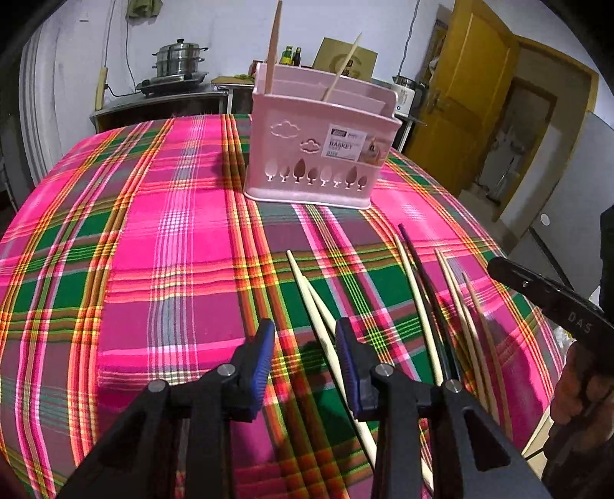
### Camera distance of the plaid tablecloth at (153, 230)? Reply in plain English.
About 7.0 inches from the camera.

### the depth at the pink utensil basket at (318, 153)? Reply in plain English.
It's 8.1 inches away.

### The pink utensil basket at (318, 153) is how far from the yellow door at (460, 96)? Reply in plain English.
roughly 64.9 inches

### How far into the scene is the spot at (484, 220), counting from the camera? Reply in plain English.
It's about 83.1 inches away.

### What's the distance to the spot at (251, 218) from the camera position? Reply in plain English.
Its depth is about 8.2 inches.

